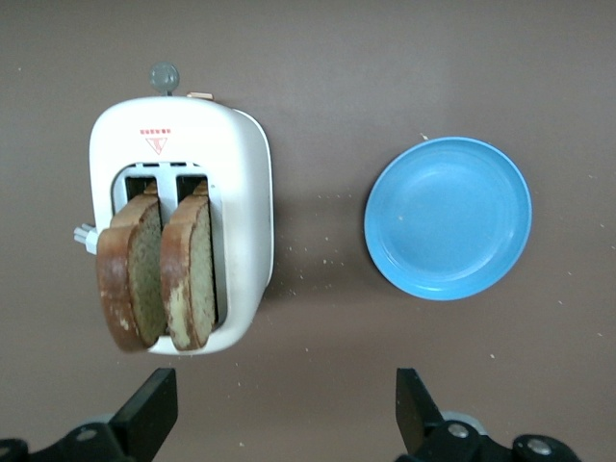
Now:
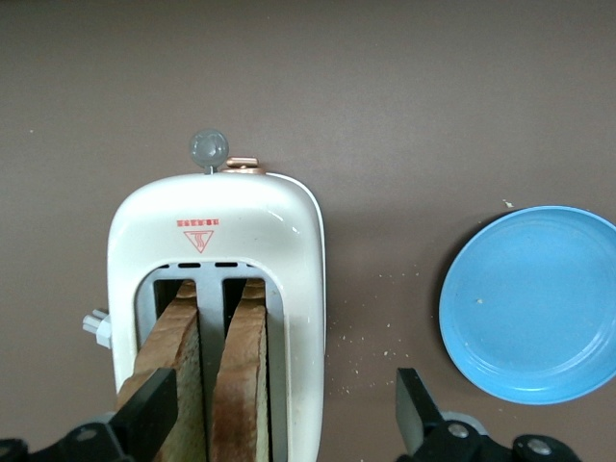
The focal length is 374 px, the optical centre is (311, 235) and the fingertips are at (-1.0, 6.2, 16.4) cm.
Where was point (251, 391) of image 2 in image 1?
[186, 234]
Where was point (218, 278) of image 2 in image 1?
[172, 175]
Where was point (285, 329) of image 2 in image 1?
[222, 211]
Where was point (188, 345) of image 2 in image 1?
[150, 219]
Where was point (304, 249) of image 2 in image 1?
[237, 153]
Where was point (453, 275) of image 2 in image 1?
[377, 195]
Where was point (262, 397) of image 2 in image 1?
[200, 248]
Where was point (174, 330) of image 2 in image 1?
[139, 206]
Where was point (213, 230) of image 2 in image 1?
[167, 137]
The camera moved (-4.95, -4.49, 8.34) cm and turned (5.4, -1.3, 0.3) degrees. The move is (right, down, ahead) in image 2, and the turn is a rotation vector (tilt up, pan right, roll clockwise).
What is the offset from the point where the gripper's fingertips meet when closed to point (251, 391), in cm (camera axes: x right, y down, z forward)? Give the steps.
Same point in image 1: (186, 234)
Lens distortion: small
Without the rotation = (186, 234) rotated by (-5.4, 1.3, -0.3) degrees = (195, 270)
Shift in y = 270 - 391 = -121 px
Pixels from centre = 270 - 235 = 35 px
Depth = (focal length * move down - pixels from centre * move ahead) / shift = (374 * (-4.49) - 35 * 8.34) / (-121) = (-1679.26 - 291.9) / (-121) = -1971.16 / (-121) = 16.3 cm
Right of the camera = (x - centre x) * depth / focal length = (251 - 311) * 16.3 / 374 = -2.6 cm
Down from the camera = (y - centre y) * depth / focal length = (391 - 235) * 16.3 / 374 = 6.8 cm
From the fingertips = (right, down, depth) - fingertips = (-2.6, 6.8, 16.3) - (-1.0, 6.2, 16.4) = (-1.6, 0.6, -0.1) cm
Between the fingers? yes
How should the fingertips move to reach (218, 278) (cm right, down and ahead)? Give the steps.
Same point in image 1: (172, 175)
Lens distortion: small
Without the rotation = (172, 175) rotated by (-5.4, 1.3, -0.3) degrees = (183, 212)
Shift in y = 212 - 278 = -66 px
Pixels from centre = 212 - 235 = -23 px
Depth = (focal length * move down - pixels from centre * move ahead) / shift = (374 * (-4.49) - (-23) * 8.34) / (-66) = (-1679.26 - (-191.82)) / (-66) = -1487.44 / (-66) = 22.5 cm
Right of the camera = (x - centre x) * depth / focal length = (218 - 311) * 22.5 / 374 = -5.6 cm
Down from the camera = (y - centre y) * depth / focal length = (278 - 235) * 22.5 / 374 = 2.6 cm
From the fingertips = (right, down, depth) - fingertips = (-5.6, 2.6, 22.5) - (-1.0, 6.2, 16.4) = (-4.6, -3.6, 6.1) cm
Between the fingers? no
